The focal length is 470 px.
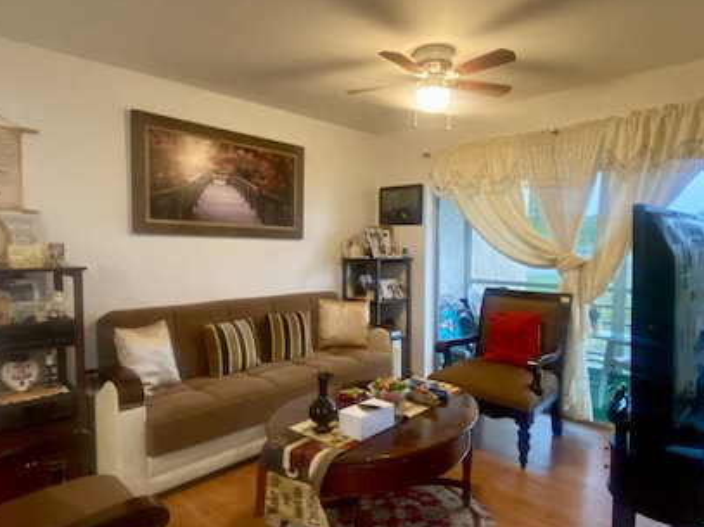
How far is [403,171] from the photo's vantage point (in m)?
4.53

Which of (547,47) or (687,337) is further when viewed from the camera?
(547,47)

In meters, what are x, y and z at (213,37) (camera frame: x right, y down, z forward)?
(-0.75, -1.22, 2.54)

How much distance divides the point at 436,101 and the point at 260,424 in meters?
2.18

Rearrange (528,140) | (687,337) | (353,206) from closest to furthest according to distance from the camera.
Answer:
1. (687,337)
2. (528,140)
3. (353,206)

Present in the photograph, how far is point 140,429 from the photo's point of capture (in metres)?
2.34

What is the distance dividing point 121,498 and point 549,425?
2.91 m

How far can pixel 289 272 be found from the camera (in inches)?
160

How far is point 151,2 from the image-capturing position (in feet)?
7.16

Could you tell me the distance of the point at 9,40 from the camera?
100 inches

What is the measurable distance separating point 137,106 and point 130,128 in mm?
164

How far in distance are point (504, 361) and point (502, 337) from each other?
18cm

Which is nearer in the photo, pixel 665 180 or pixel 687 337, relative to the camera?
pixel 687 337

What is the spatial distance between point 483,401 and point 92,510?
2.16 m

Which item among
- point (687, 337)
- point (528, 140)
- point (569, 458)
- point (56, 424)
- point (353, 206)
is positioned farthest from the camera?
point (353, 206)

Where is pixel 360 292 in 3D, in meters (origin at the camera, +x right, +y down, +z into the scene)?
(0.08, 0.28, 4.47)

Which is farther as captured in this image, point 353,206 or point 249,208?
point 353,206

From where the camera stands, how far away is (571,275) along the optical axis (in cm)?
344

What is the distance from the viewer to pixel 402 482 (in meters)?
1.87

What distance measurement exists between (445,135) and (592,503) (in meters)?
3.02

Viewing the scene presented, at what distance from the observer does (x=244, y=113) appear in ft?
12.0

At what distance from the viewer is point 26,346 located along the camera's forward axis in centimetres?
233

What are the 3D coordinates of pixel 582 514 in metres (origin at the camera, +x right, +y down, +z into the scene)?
(1.14, 1.25, 2.32)
